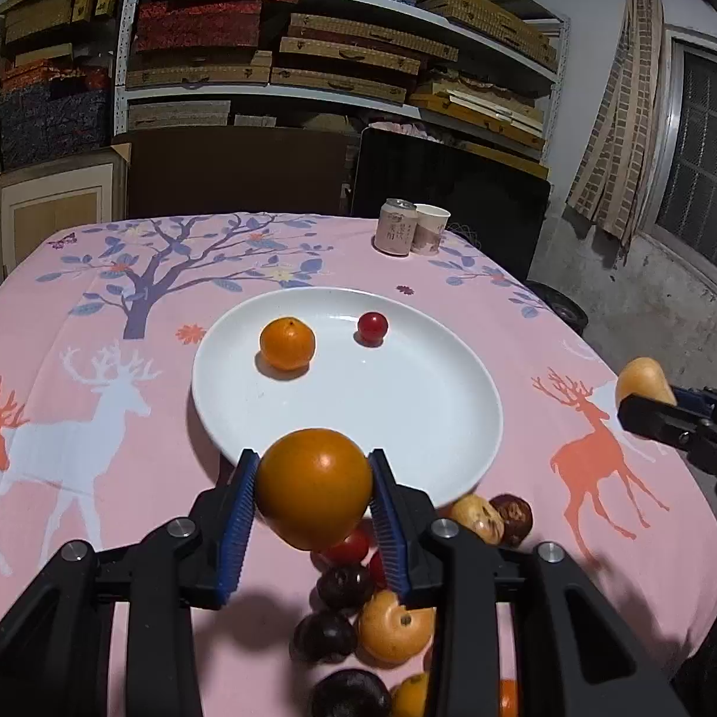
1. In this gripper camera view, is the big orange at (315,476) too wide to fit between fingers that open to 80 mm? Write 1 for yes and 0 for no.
0
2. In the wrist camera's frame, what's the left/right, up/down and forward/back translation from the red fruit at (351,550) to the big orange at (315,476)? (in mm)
left by 22, up by 73, back by 90
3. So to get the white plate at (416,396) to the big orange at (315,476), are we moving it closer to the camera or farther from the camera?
closer
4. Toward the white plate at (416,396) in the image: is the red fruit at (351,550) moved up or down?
up
